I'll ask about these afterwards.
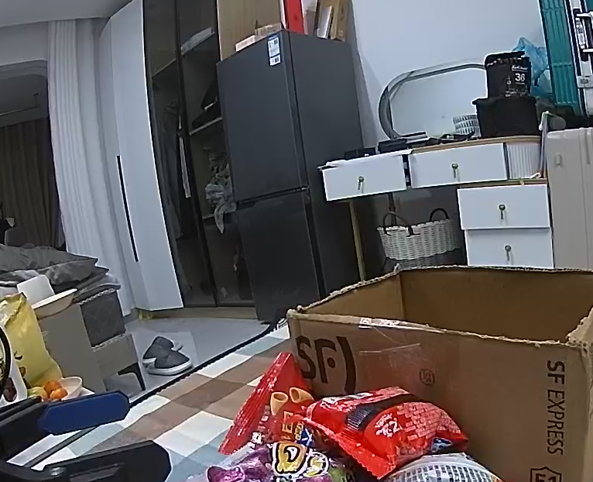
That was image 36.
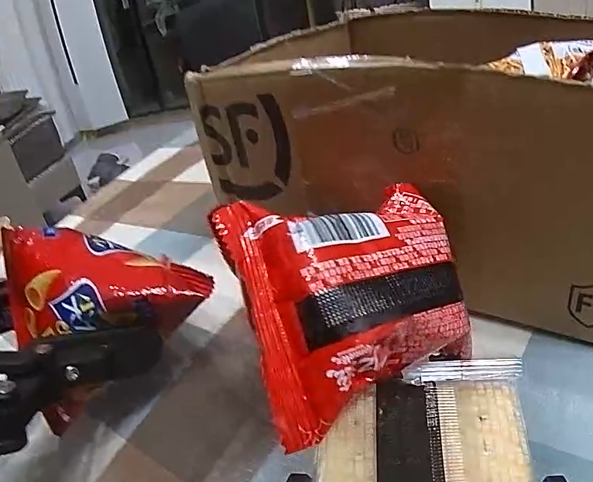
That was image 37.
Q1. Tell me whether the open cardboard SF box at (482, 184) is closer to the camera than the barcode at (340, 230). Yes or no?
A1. no

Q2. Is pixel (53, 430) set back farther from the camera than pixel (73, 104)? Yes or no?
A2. no

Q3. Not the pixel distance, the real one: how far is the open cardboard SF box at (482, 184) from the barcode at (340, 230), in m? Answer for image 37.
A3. Around 0.05 m, point to point.

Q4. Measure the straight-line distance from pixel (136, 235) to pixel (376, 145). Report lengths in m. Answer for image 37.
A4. They're about 0.22 m apart.

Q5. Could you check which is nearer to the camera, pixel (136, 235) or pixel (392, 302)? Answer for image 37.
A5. Pixel (392, 302) is closer.

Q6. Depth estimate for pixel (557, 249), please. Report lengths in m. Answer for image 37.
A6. I'd estimate 0.13 m.

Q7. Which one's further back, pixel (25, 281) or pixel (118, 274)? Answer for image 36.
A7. Pixel (118, 274) is the more distant one.

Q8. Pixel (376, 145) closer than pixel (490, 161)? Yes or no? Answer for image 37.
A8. no

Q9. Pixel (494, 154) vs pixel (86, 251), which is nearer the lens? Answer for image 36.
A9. Pixel (494, 154), it seems.

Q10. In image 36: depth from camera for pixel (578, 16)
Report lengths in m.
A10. The depth is 1.33 m.

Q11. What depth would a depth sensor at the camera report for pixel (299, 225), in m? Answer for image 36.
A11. Around 2.30 m.

